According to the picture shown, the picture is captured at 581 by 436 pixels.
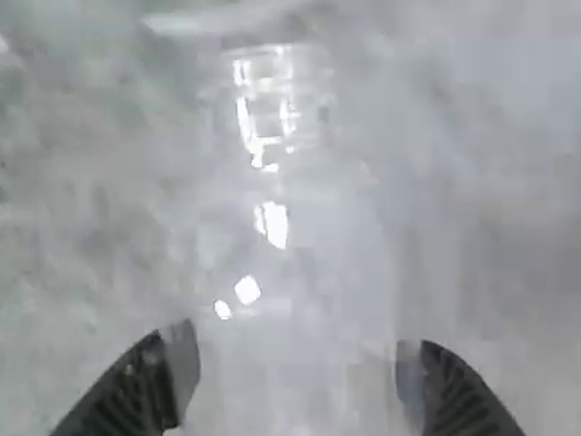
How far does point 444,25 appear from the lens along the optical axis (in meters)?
0.17

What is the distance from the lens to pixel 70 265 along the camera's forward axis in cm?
19.2

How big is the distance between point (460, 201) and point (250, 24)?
7.5 cm

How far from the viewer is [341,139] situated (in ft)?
0.60

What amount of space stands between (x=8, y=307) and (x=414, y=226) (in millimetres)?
120

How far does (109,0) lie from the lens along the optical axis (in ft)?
0.56

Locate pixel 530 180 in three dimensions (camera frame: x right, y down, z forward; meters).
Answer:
(0.068, -0.011, 0.185)

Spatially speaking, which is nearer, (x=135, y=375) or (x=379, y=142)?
(x=135, y=375)

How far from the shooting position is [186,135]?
18.1cm

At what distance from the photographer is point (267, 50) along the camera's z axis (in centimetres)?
17.5

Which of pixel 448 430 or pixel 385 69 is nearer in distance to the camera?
pixel 448 430

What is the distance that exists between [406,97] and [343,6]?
29 millimetres

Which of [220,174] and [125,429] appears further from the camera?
[220,174]

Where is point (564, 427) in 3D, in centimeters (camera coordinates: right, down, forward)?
(8.8, 6.8, 20.6)

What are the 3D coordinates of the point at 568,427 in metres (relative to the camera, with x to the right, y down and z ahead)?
(0.090, 0.068, 0.206)

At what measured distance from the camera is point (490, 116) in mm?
180

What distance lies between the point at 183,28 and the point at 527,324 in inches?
5.13

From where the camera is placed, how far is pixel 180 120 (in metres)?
0.18

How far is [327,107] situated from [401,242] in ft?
0.15

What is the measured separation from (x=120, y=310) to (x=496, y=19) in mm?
132

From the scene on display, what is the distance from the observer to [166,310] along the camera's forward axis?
0.20 metres
